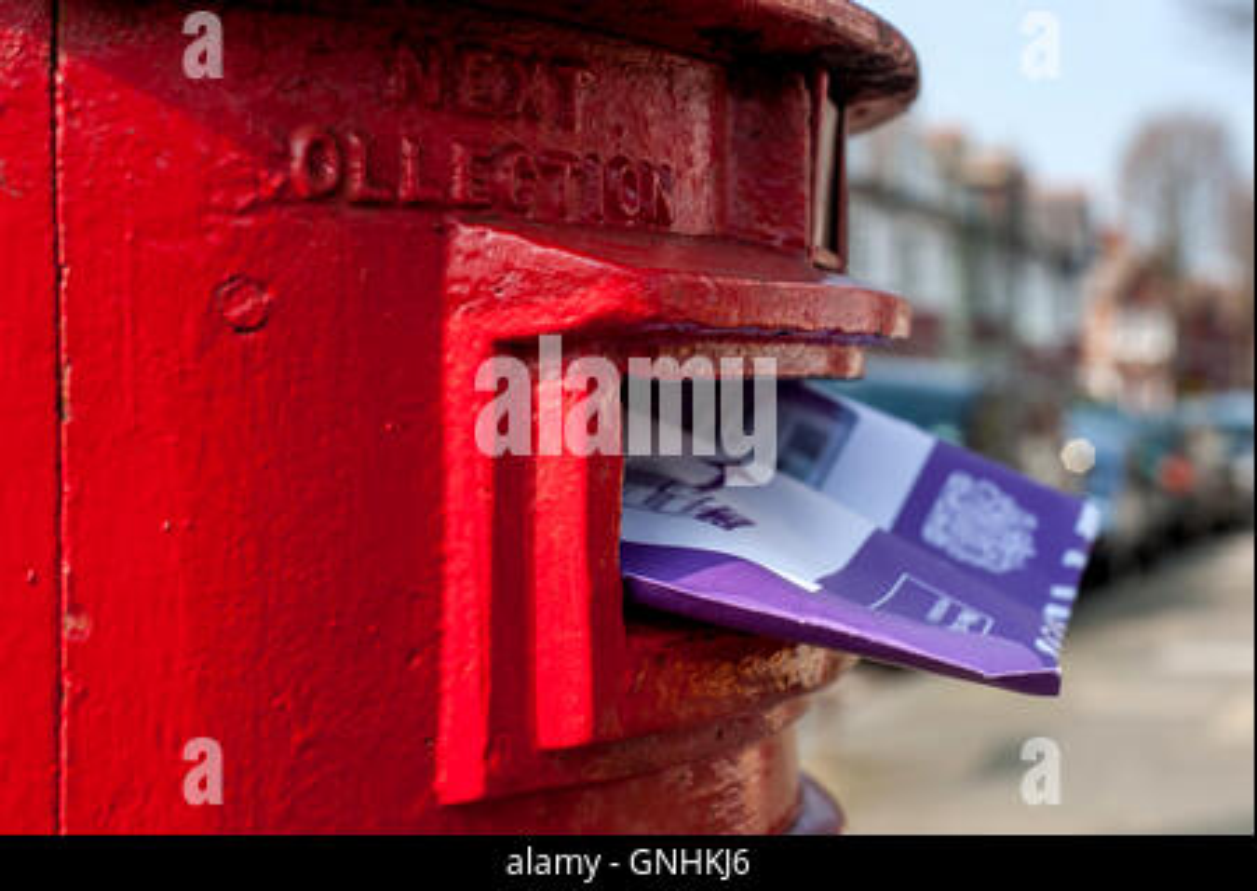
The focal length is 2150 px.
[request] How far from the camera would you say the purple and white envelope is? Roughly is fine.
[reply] 72 cm.
